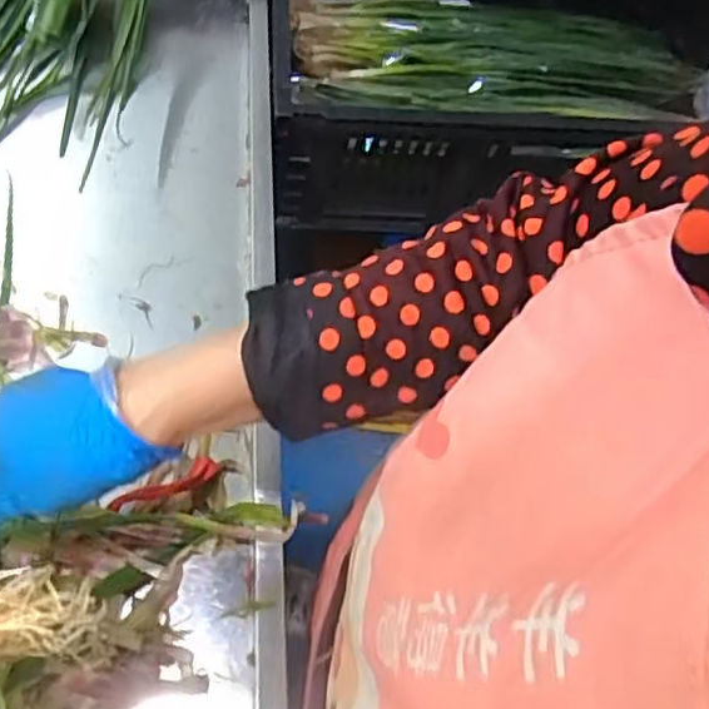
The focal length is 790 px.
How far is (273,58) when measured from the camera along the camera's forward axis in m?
0.681

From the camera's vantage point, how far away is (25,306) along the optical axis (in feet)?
1.945

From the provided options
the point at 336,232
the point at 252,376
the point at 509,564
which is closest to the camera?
the point at 509,564

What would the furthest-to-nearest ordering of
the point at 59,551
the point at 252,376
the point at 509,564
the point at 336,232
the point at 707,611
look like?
the point at 336,232 > the point at 59,551 > the point at 252,376 > the point at 509,564 > the point at 707,611

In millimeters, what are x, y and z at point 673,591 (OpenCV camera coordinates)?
(66, 48, 191)

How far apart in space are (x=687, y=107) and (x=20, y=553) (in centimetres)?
92.7

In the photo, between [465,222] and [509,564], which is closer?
[509,564]

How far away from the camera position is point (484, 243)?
15.70 inches

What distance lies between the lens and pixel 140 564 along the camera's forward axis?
0.514 metres

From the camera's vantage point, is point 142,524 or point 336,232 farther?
point 336,232

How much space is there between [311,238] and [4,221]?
0.338 m

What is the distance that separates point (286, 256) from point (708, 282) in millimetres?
691

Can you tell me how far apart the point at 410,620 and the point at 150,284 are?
40.6 centimetres

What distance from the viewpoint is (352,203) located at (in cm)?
82.5

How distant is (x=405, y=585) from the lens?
0.313m

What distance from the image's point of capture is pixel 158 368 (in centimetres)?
39.1

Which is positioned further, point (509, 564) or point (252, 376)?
point (252, 376)

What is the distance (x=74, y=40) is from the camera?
0.689 meters

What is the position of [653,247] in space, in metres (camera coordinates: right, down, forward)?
(0.090, -0.034, 0.256)

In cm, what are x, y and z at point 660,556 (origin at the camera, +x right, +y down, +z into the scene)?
(6.7, 4.3, 19.9)

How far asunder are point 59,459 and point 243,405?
0.092 metres

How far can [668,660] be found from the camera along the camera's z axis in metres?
0.185

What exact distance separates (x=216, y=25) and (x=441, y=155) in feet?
0.863
